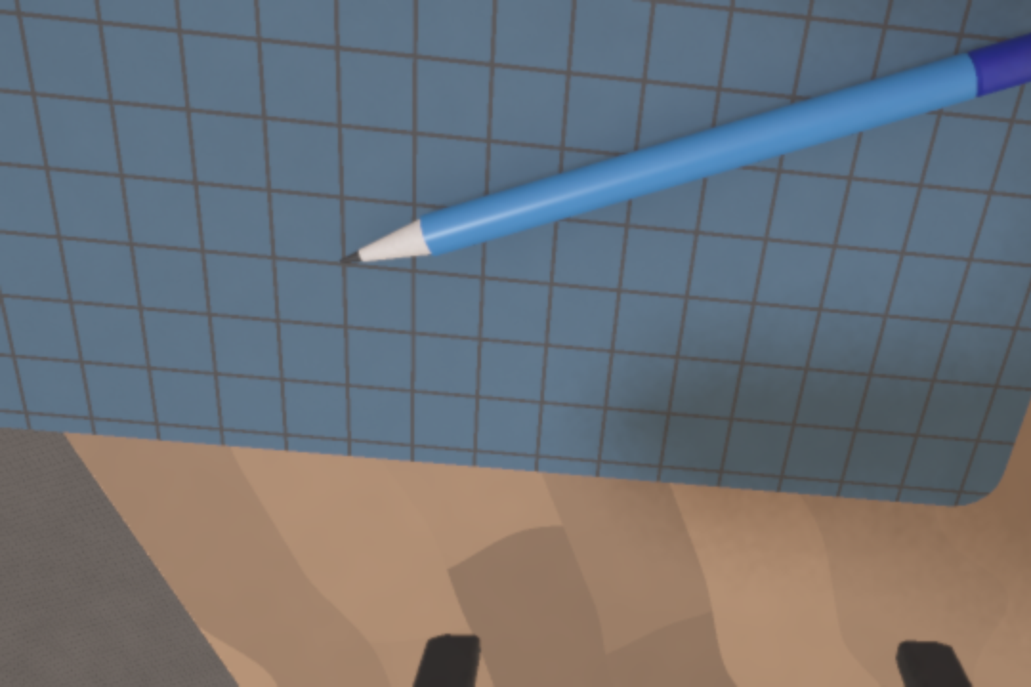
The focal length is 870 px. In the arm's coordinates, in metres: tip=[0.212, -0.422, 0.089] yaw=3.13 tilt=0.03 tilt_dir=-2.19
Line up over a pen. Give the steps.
Pen: at (720, 149)
Going straight down, the gripper lands at: (659, 398)
Offset right in the image ≈ 0.007 m
Offset up in the image ≈ 0.049 m
Image right, in the arm's axes = (cos(yaw), sin(yaw)) = (cos(3.13), sin(3.13)) = (-1.000, 0.012)
Image up, in the arm's axes = (-sin(yaw), cos(yaw)) = (-0.012, -1.000)
Move = offset right × image right + offset up × image up = 0.007 × (-1.000, 0.012) + 0.049 × (-0.012, -1.000) = (-0.008, -0.049) m
New position = tip + move = (0.212, -0.422) + (-0.008, -0.049) = (0.204, -0.471) m
Distance to move = √((-0.008)² + (-0.049)²) = 0.050 m
Lined up to begin with (within 0.02 m)? 0.050 ≥ 0.02, so no
